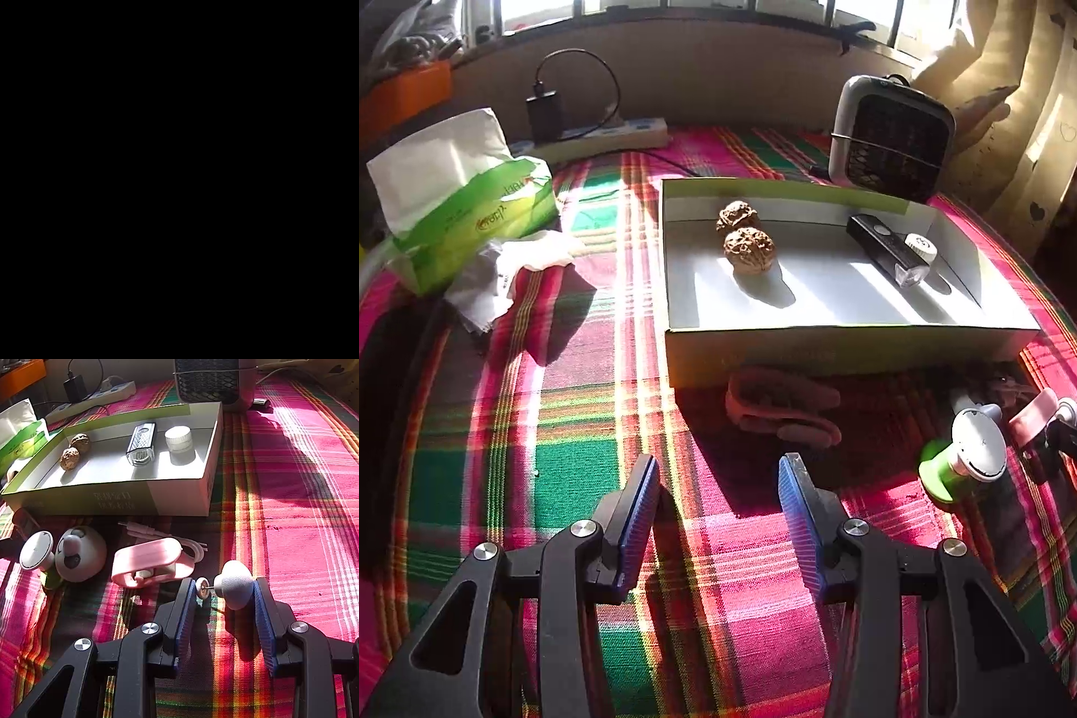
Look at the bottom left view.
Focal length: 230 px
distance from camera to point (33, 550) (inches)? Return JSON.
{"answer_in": 6}
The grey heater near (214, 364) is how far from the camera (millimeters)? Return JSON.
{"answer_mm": 219}
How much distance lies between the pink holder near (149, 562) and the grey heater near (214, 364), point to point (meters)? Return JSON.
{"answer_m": 0.25}
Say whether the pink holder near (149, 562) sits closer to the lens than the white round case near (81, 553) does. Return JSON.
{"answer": true}
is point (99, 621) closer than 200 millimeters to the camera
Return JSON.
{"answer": true}
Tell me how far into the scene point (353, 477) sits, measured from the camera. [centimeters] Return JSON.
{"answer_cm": 16}
